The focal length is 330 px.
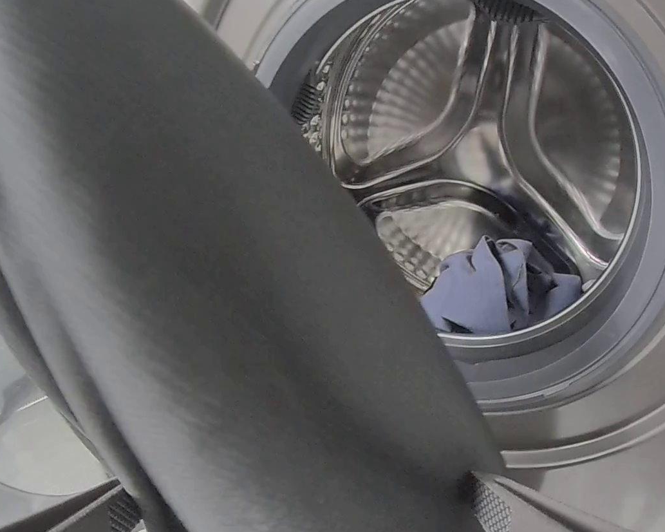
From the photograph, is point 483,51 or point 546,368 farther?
point 483,51

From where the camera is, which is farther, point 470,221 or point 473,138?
point 470,221

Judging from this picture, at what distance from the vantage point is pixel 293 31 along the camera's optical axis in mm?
203

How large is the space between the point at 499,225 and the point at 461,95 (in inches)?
7.23

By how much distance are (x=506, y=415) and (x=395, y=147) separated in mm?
402

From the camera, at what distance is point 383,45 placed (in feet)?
1.451

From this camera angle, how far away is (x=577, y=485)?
20.7cm

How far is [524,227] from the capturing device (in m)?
0.432

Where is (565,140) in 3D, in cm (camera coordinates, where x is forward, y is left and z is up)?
(36.6, -29.0, 16.2)

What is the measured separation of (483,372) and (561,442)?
0.276 ft

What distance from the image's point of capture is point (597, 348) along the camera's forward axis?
6.98 inches

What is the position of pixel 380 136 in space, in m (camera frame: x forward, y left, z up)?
(0.514, -0.077, 0.203)

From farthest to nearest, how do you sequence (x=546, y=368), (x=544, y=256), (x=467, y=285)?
(x=544, y=256), (x=467, y=285), (x=546, y=368)

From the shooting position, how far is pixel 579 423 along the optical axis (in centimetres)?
19.7

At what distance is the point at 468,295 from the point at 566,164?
0.751ft

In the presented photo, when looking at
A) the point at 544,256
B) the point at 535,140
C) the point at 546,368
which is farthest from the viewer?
the point at 544,256

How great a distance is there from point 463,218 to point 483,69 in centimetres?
20.7

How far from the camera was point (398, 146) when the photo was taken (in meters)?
0.496

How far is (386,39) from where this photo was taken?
433 millimetres

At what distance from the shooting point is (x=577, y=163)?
1.213 feet

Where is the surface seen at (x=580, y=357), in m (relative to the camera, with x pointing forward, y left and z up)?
(0.186, -0.163, -0.055)

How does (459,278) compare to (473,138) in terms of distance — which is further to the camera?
(473,138)

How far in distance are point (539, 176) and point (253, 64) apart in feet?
1.193
